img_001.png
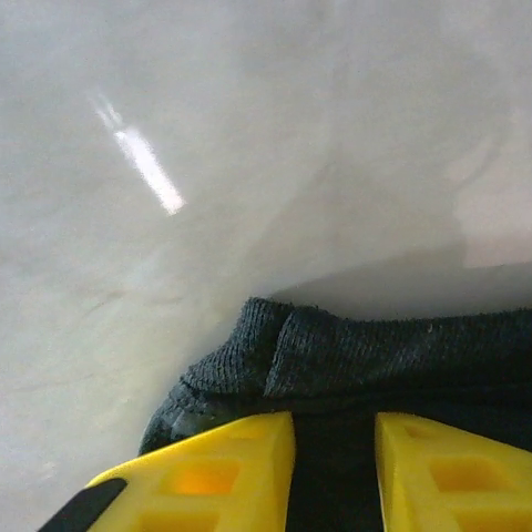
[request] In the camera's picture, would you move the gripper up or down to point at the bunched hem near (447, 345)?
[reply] up
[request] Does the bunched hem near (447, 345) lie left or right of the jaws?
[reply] right
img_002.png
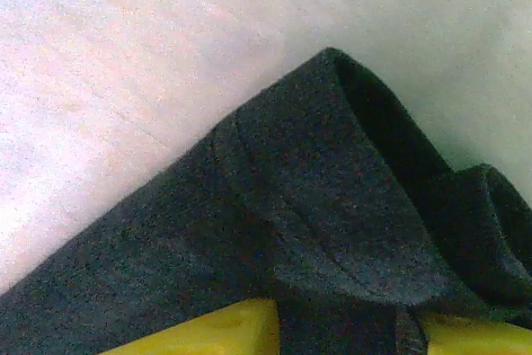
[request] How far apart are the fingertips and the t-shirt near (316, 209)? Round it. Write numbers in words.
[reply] four centimetres
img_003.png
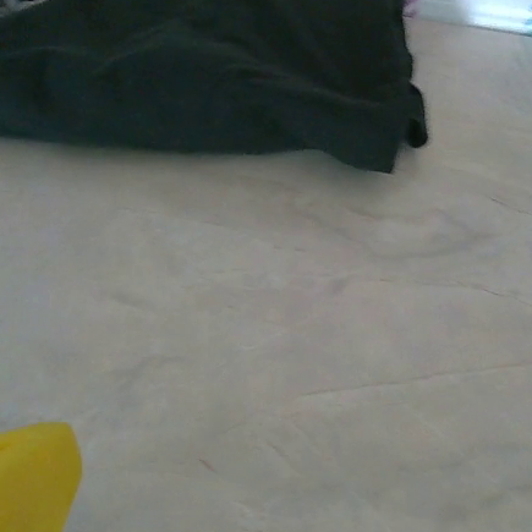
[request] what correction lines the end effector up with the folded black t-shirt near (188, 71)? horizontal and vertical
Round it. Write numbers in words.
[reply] six centimetres to the left, six centimetres up
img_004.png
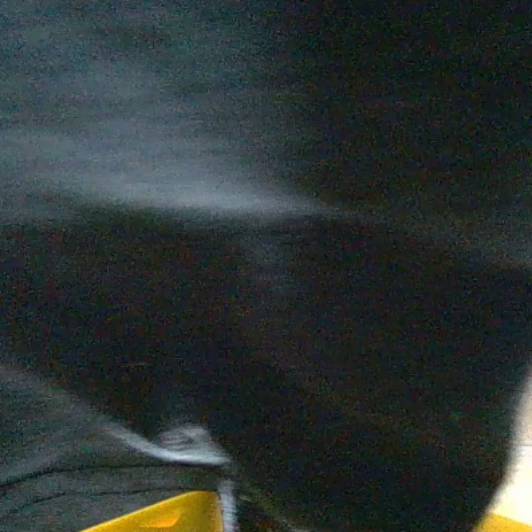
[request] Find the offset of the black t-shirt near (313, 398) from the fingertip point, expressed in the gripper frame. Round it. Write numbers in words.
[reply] zero centimetres to the right, three centimetres up, one centimetre back
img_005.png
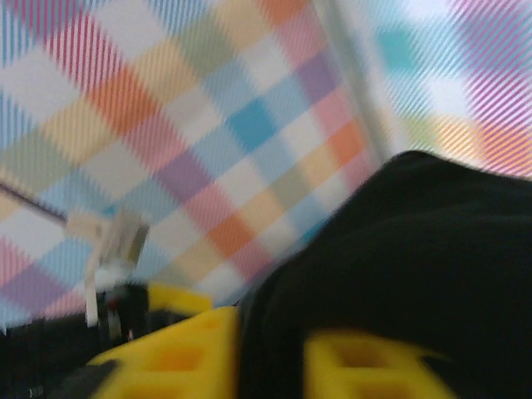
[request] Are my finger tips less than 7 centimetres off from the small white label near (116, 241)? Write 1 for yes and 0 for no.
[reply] 0
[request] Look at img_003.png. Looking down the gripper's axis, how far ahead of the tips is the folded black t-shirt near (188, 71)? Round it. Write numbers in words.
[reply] eighteen centimetres
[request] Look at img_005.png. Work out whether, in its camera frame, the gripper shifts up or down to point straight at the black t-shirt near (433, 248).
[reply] up
